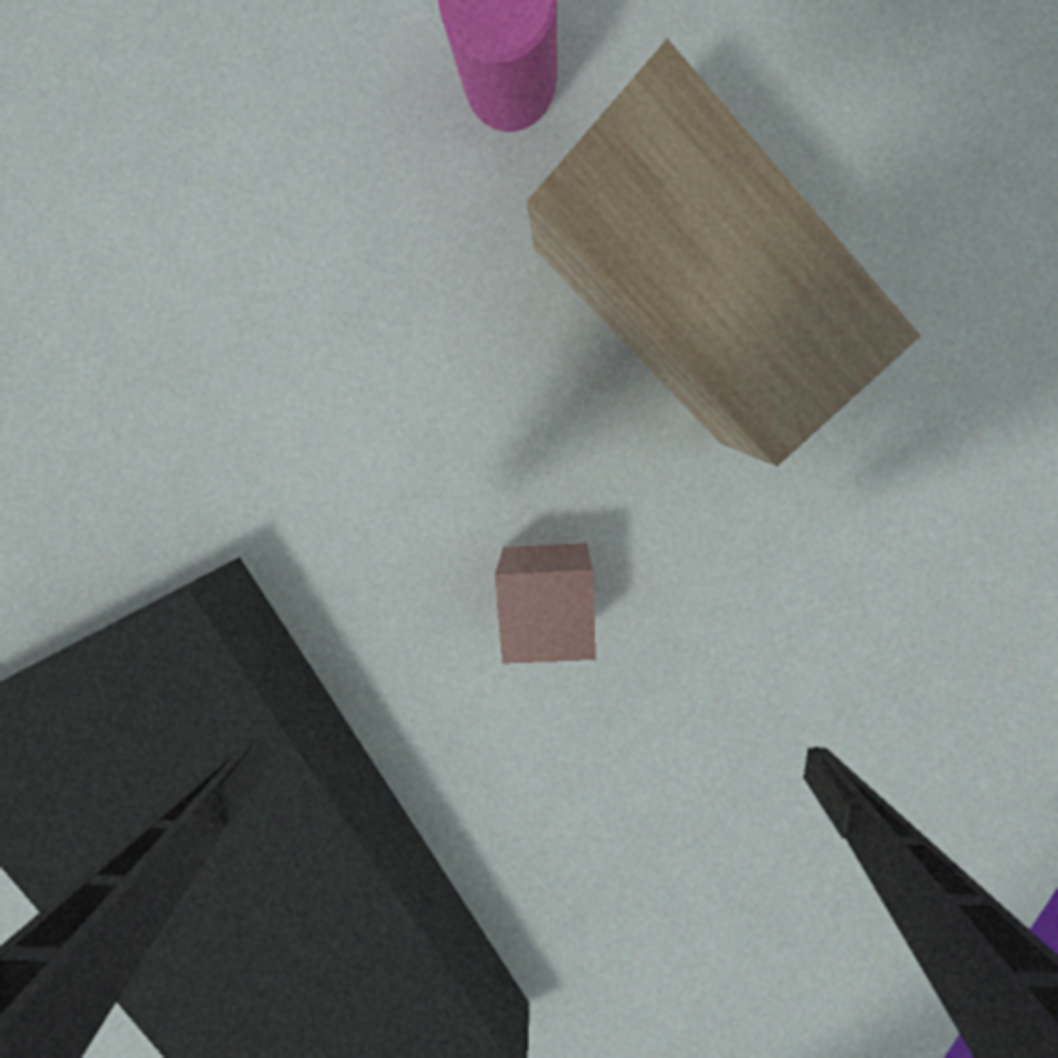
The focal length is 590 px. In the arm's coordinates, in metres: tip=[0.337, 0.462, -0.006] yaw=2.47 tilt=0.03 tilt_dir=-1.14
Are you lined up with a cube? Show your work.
Cube: at (545, 603)
Where the gripper would land: (541, 625)
Offset right in the image ≈ 0.001 m
Offset up in the image ≈ 0.007 m
Image right, in the arm's axes = (cos(yaw), sin(yaw)) = (cos(2.47), sin(2.47)) = (-0.783, 0.622)
Image up, in the arm's axes = (-sin(yaw), cos(yaw)) = (-0.622, -0.783)
Move = offset right * image right + offset up * image up = 0.001 * (-0.783, 0.622) + 0.007 * (-0.622, -0.783) = (-0.005, -0.005) m
Goal = tip + move = (0.337, 0.462) + (-0.005, -0.005) = (0.332, 0.457) m
Distance to move = sqrt((-0.005)^2 + (-0.005)^2) = 0.007 m
Lined up (within 0.02 m)? 0.007 < 0.02, so yes
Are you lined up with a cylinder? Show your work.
Cylinder: at (505, 57)
Where the gripper would land: (541, 625)
Offset right in the image ≈ -0.010 m
Offset up in the image ≈ 0.146 m
Image right, in the arm's axes = (cos(yaw), sin(yaw)) = (cos(2.47), sin(2.47)) = (-0.783, 0.622)
Image up, in the arm's axes = (-sin(yaw), cos(yaw)) = (-0.622, -0.783)
Move = offset right * image right + offset up * image up = -0.010 * (-0.783, 0.622) + 0.146 * (-0.622, -0.783) = (-0.083, -0.121) m
Goal = tip + move = (0.337, 0.462) + (-0.083, -0.121) = (0.254, 0.341) m
Distance to move = sqrt((-0.083)^2 + (-0.121)^2) = 0.147 m
Lined up (within 0.02 m)? 0.147 >= 0.02, so no
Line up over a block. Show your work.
Block: at (713, 265)
Where the gripper would land: (541, 625)
Offset right in the image ≈ 0.039 m
Offset up in the image ≈ 0.101 m
Image right, in the arm's axes = (cos(yaw), sin(yaw)) = (cos(2.47), sin(2.47)) = (-0.783, 0.622)
Image up, in the arm's axes = (-sin(yaw), cos(yaw)) = (-0.622, -0.783)
Move = offset right * image right + offset up * image up = 0.039 * (-0.783, 0.622) + 0.101 * (-0.622, -0.783) = (-0.093, -0.055) m
Goal = tip + move = (0.337, 0.462) + (-0.093, -0.055) = (0.244, 0.407) m
Distance to move = sqrt((-0.093)^2 + (-0.055)^2) = 0.108 m
Lined up before the move (within 0.02 m)? 0.108 >= 0.02, so no
